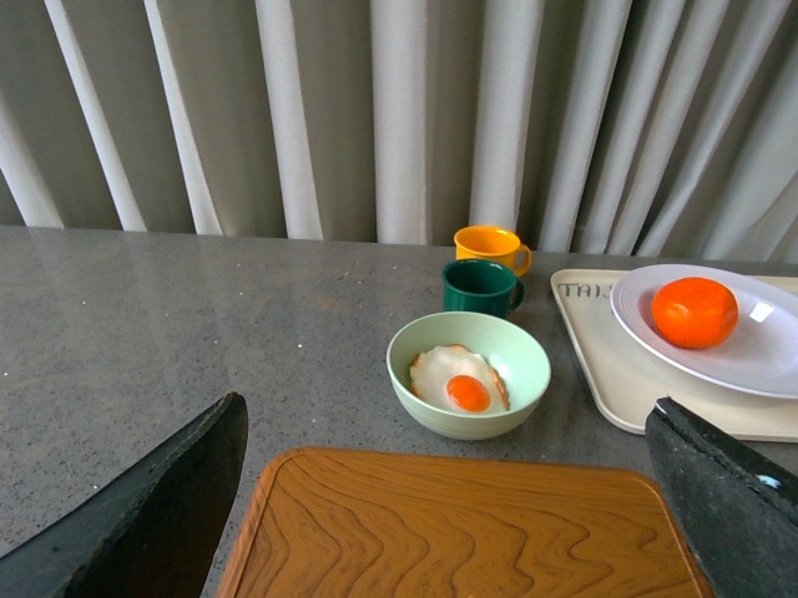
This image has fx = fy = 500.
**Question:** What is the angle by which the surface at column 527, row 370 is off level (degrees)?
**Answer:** 66

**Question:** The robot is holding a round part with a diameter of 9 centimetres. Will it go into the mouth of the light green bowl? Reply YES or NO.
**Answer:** YES

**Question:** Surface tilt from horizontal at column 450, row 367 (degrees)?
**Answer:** 11

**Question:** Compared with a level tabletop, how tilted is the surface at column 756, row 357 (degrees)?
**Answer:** 2

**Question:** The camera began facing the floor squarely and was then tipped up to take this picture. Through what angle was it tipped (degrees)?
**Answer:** 59

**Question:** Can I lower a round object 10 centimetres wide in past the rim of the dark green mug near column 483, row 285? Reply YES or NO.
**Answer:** NO

